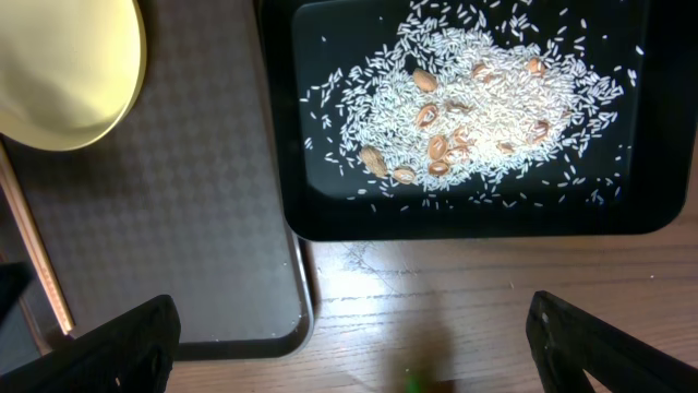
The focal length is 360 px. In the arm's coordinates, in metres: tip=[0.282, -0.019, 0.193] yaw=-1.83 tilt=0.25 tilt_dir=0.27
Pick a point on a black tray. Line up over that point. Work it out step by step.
Black tray: pixel (652, 127)
Spot straight below the gripper: (378, 184)
Gap right in the image: about 0.193 m
Gap up in the image: about 0.050 m
Image right, in the arm's axes = (cos(yaw), sin(yaw)) = (cos(-1.83), sin(-1.83)) = (-0.256, -0.967)
Image up, in the arm's axes = (-sin(yaw), cos(yaw)) = (0.967, -0.256)
Move = gap right * image right + gap up * image up = 0.193 * (-0.256, -0.967) + 0.050 * (0.967, -0.256) = (-0.001, -0.199) m
Goal = tip + move = (0.282, -0.019) + (-0.001, -0.199) = (0.281, -0.218) m
Length of the move = sqrt((-0.001)^2 + (-0.199)^2) = 0.199 m
Already lined up (within 0.02 m)? 0.199 >= 0.02, so no
